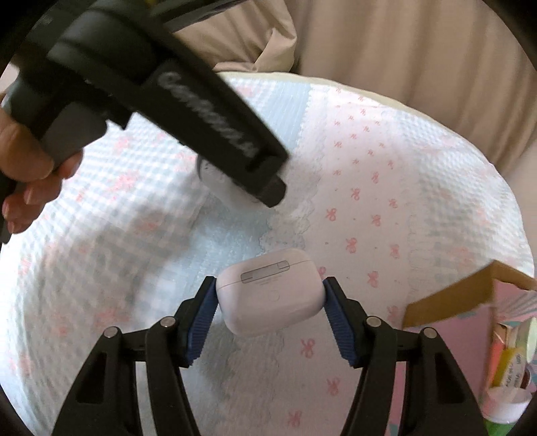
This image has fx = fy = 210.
Quick one: is the white earbud case at (x=272, y=295) under 110 mm wide? Answer: Yes
From this vantage point, how far off is the white earbud case at (x=272, y=295)? Answer: 100 mm
